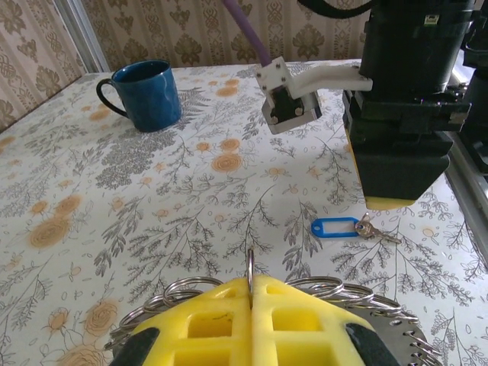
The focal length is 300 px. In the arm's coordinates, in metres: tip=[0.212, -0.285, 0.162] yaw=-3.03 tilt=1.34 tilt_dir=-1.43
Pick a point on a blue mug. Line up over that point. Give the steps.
Blue mug: pixel (145, 84)
Going straight down, the gripper lands: below the image
Gap right in the image ≈ -0.151 m
Gap up in the image ≈ 0.358 m
Image right, in the arm's axes = (cos(yaw), sin(yaw)) = (cos(-3.03), sin(-3.03)) = (-0.994, -0.111)
Image up, in the arm's axes = (-sin(yaw), cos(yaw)) = (0.111, -0.994)
Move = gap right × image right + gap up × image up = -0.151 × (-0.994, -0.111) + 0.358 × (0.111, -0.994) = (0.190, -0.339) m
New position = tip + move = (0.212, -0.285) + (0.190, -0.339) = (0.402, -0.624) m
Length of the move = √(0.190² + (-0.339)²) = 0.389 m
Lined up before the move (within 0.02 m)? 0.389 ≥ 0.02, so no
